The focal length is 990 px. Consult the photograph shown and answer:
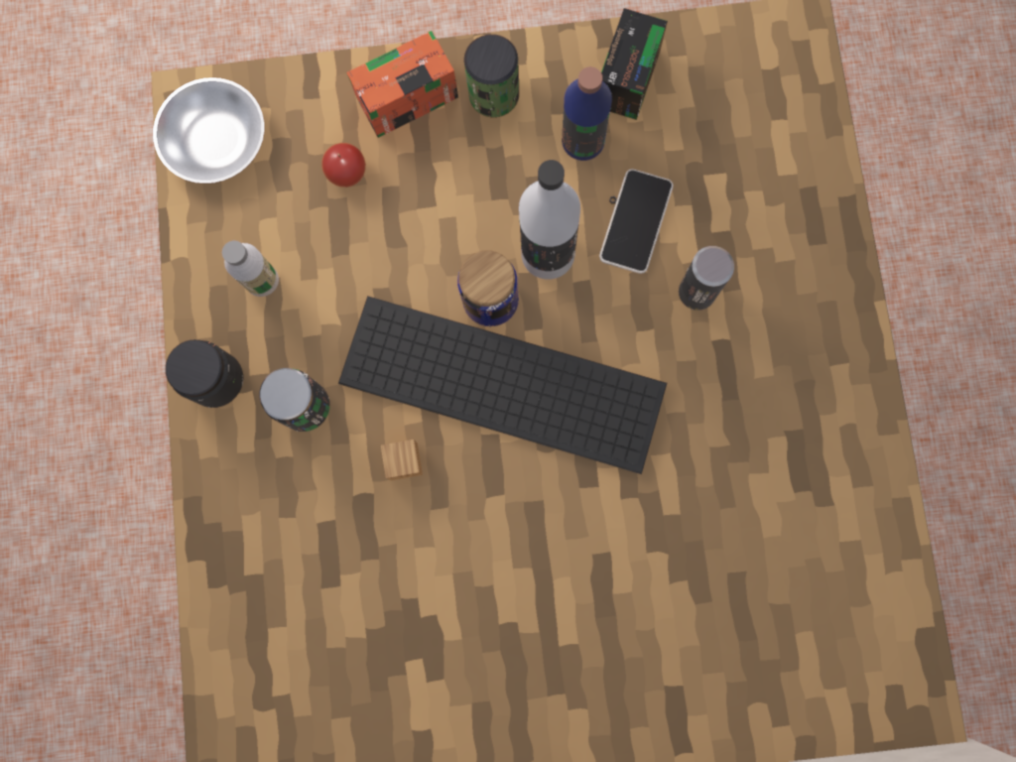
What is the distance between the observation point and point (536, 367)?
135.9 centimetres

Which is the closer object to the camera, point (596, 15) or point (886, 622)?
point (886, 622)

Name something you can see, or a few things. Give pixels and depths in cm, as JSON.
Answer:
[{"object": "bowl", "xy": [208, 130], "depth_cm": 144.4}]

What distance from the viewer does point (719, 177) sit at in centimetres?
141.4

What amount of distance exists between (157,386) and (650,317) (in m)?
1.142

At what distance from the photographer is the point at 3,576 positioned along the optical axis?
1.985 meters

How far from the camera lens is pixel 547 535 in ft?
4.372

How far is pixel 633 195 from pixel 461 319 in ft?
0.988

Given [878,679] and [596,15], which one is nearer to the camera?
[878,679]

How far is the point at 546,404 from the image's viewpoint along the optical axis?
4.417ft

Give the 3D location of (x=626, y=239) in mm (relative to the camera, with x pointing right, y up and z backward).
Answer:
(167, 199, -1393)

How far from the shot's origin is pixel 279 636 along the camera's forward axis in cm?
131.9

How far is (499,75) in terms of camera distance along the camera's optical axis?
1.332 metres

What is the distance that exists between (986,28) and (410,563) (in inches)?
68.20

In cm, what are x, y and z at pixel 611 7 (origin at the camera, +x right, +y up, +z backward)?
(22.7, 81.7, -216.3)

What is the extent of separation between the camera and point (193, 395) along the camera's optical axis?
1.284 m

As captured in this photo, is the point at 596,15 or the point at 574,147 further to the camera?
the point at 596,15

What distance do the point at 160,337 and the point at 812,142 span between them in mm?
1352
